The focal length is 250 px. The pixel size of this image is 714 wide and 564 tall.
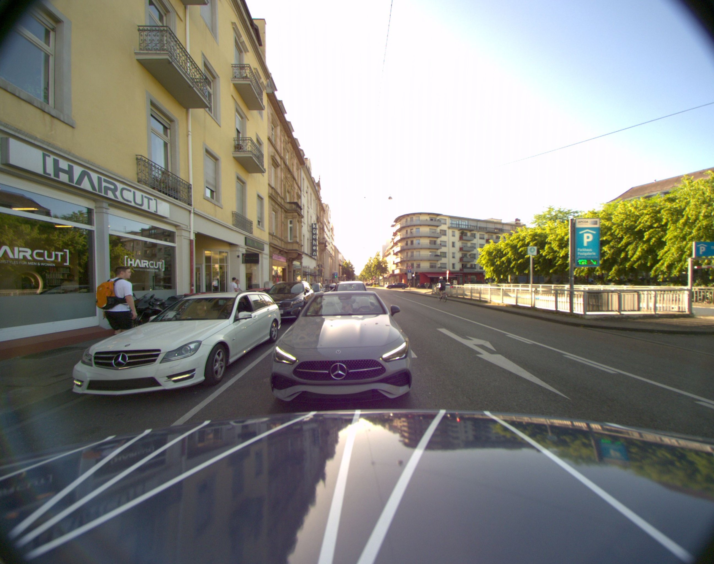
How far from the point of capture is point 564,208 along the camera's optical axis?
4147cm

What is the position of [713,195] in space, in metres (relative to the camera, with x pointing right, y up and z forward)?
(18.10, 4.53, 12.78)

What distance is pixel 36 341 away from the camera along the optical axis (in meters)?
5.43

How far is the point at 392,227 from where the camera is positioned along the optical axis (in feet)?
246

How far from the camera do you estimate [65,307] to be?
19.5 feet

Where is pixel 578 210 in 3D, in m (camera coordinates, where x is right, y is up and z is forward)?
(36.79, 12.41, 41.97)

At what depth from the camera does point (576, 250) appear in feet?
33.5

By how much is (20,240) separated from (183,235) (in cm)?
527

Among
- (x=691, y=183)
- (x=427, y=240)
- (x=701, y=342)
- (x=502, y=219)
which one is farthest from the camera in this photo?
(x=502, y=219)

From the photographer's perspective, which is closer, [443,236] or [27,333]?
[27,333]

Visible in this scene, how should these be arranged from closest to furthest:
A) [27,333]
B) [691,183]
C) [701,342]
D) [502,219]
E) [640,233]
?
1. [27,333]
2. [701,342]
3. [691,183]
4. [640,233]
5. [502,219]

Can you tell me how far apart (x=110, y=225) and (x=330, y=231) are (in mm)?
62433

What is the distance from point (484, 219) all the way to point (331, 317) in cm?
7410

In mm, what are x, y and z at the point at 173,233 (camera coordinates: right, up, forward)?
(-7003, 1940, 9474)

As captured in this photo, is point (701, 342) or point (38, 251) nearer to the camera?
point (701, 342)

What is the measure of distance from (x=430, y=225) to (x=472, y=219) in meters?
14.4

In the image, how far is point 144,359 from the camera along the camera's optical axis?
3.33 metres

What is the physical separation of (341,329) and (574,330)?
918cm

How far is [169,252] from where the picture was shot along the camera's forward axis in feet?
31.2

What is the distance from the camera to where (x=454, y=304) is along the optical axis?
1728 cm

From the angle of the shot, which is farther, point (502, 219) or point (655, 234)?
point (502, 219)

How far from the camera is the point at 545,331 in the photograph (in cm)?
842

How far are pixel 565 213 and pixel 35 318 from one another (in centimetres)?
5554
